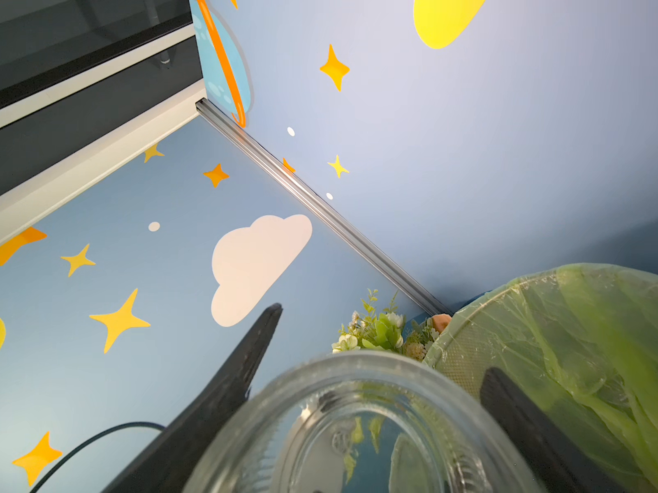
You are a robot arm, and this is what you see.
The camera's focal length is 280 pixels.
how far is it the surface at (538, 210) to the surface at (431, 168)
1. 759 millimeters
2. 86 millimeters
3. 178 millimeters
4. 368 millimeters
3
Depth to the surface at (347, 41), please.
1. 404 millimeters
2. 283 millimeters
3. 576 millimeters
1
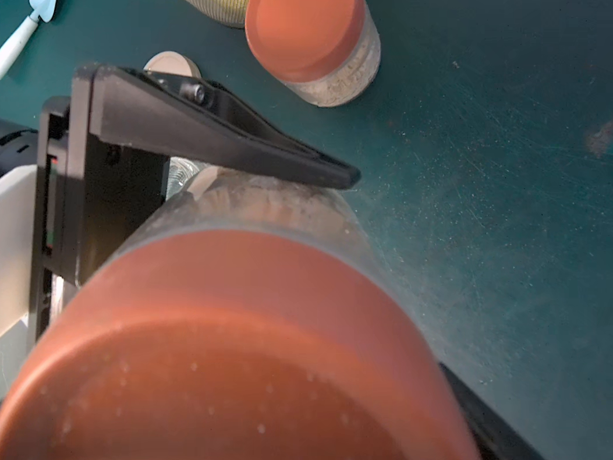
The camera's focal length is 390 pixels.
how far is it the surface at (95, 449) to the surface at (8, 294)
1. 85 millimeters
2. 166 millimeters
1
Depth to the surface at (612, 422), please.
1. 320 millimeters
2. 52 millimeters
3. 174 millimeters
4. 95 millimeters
1
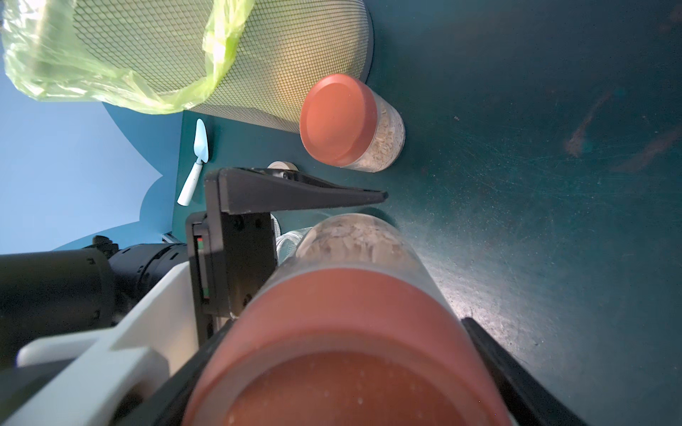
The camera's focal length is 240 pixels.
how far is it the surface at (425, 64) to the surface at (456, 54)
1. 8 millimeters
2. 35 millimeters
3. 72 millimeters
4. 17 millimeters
2
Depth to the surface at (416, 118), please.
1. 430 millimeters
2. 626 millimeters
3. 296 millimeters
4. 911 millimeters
3
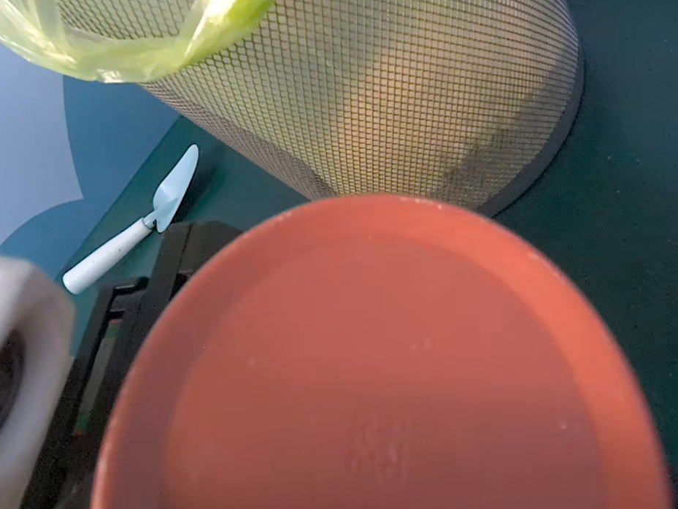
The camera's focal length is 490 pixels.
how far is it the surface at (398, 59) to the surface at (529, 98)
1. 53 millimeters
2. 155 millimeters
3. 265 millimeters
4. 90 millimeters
4
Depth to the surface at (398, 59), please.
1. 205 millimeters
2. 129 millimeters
1
